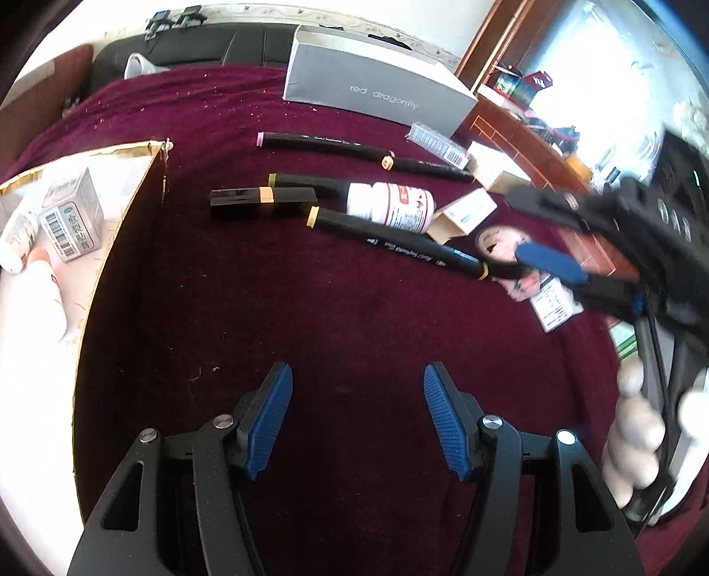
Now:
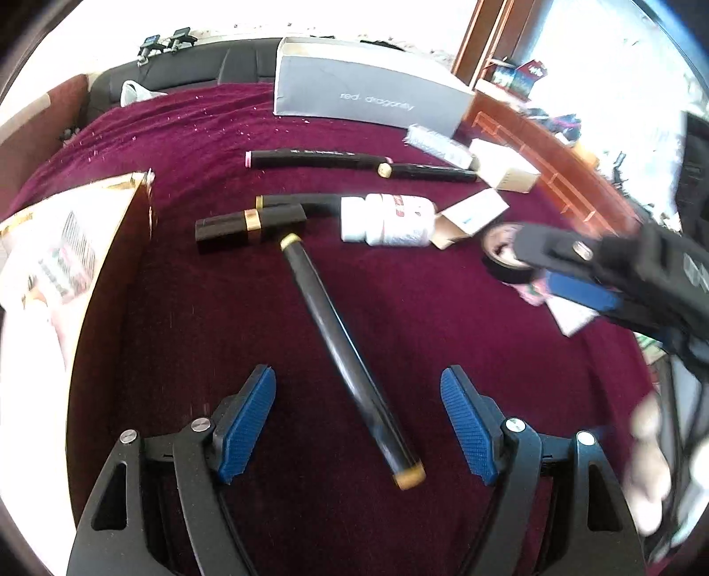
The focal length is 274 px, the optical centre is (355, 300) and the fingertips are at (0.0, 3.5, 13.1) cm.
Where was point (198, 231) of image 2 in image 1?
[213, 200]
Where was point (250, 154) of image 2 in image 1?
[262, 135]
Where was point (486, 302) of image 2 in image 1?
[477, 298]
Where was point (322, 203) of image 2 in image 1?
[331, 186]
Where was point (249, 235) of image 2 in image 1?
[261, 209]
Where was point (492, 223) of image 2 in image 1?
[485, 222]
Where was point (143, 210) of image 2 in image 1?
[159, 178]
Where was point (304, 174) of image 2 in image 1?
[312, 159]
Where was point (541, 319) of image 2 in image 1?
[524, 316]
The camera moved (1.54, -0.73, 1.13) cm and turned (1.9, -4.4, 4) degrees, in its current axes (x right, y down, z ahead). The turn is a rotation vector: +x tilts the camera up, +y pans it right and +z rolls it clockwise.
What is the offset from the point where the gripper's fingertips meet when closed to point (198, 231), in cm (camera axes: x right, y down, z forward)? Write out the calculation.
Same point in image 1: (213, 200)
Lens distortion: large, but it mostly cancels out here
Without the rotation = (213, 200) rotated by (-1.9, 4.4, -4) degrees = (234, 222)
Parallax in x = 234 − 198 = 36 px
Pixels from centre = 234 − 355 = -121 px
Depth = (focal length × move right − pixels from centre × move ahead) / parallax = (274 × 1.54 − (-121) × 1.13) / 36 = (421.96 − (-136.73)) / 36 = 558.69 / 36 = 15.5 cm
Right of the camera ≈ -10.3 cm
Down from the camera ≈ -4.6 cm
Offset = (right, down, depth) − fingertips = (-10.3, -4.6, 15.5) − (0.0, 3.5, 13.1) = (-10.3, -8.1, 2.4) cm
If I closed now, would that point be between the fingertips? no
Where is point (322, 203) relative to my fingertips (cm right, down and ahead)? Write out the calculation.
Same point in image 1: (331, 186)
Lens distortion: small
Without the rotation = (331, 186) rotated by (-1.9, 4.4, -4) degrees = (345, 198)
Parallax in x = 345 − 322 = 23 px
Pixels from centre = 345 − 355 = -10 px
Depth = (focal length × move right − pixels from centre × move ahead) / parallax = (274 × 1.54 − (-10) × 1.13) / 23 = (421.96 − (-11.3)) / 23 = 433.26 / 23 = 18.8 cm
Right of the camera ≈ -2.4 cm
Down from the camera ≈ -7.1 cm
Offset = (right, down, depth) − fingertips = (-2.4, -7.1, 18.8) − (0.0, 3.5, 13.1) = (-2.4, -10.6, 5.7) cm
If I closed now, would that point be between the fingertips? no
